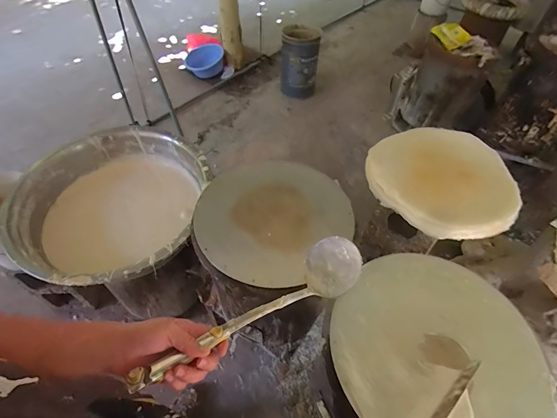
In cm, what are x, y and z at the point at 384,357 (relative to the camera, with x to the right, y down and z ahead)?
(19.2, 26.9, 58.4)

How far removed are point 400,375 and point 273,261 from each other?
324mm

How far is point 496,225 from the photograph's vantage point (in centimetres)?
77.3

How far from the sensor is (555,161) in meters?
1.850

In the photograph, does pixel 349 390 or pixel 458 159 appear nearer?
pixel 349 390

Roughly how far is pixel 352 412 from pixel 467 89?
194.6cm

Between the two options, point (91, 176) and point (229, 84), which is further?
point (229, 84)

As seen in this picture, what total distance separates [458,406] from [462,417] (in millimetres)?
15

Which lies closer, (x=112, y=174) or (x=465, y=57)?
(x=112, y=174)

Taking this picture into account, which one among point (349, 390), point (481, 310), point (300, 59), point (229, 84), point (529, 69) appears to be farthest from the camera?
point (229, 84)

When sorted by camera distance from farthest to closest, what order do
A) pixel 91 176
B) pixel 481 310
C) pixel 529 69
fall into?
pixel 529 69, pixel 91 176, pixel 481 310

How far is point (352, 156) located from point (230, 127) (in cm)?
89.9

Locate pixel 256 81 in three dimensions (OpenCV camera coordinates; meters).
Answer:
(-0.184, -1.086, 2.755)

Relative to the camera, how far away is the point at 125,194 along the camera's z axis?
1054mm

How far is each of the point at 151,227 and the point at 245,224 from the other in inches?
14.38

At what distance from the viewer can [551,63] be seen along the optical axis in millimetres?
1576

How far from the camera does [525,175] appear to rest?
2.196 metres

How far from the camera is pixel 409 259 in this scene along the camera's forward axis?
72.8cm

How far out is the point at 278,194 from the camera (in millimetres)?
830

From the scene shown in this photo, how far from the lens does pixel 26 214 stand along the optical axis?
3.047ft

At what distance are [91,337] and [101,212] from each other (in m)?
0.774

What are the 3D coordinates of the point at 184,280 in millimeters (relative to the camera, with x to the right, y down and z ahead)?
(-340, 258, 1172)

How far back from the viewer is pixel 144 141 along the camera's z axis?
1152 mm
